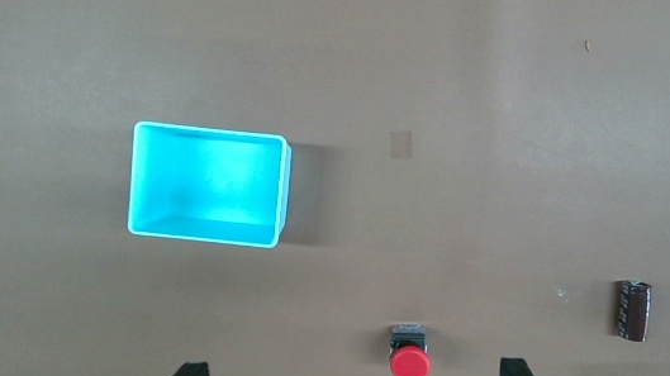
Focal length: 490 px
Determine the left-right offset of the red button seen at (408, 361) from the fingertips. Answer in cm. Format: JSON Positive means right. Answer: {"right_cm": 2.9}
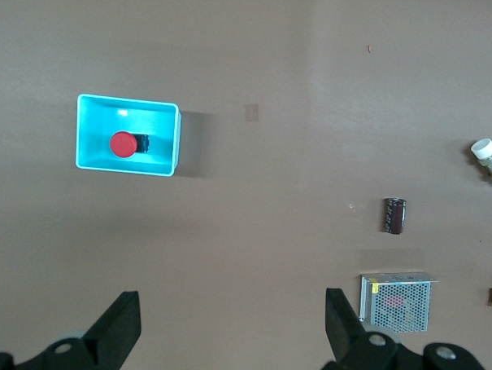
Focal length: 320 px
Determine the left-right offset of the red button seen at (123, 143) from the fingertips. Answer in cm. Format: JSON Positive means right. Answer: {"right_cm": -18.1}
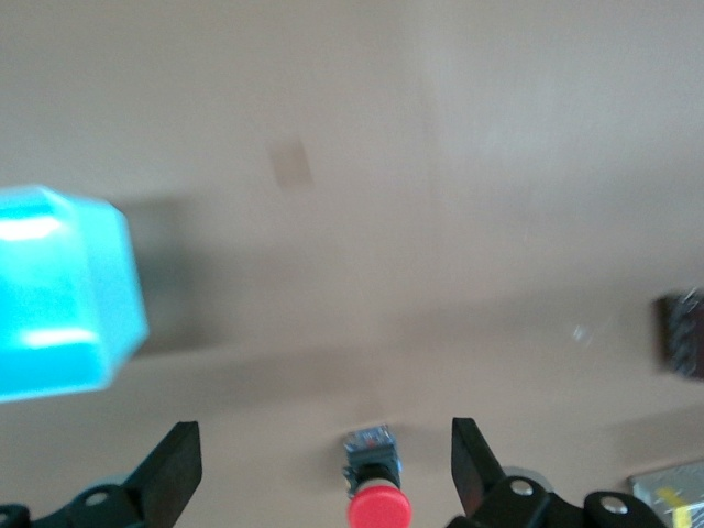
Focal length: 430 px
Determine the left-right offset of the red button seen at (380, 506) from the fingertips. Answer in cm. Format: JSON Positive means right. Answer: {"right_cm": 2.5}
